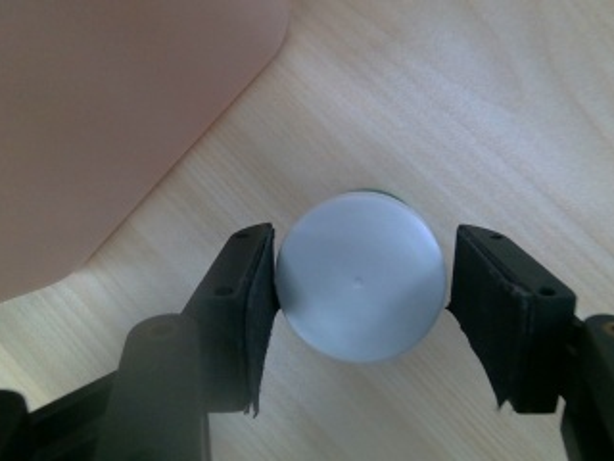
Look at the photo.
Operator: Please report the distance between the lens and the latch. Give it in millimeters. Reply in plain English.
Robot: This image doesn't seem to have a latch in it.
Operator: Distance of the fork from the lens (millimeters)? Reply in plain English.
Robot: I'd need a view that shows the fork, and this one doesn't.
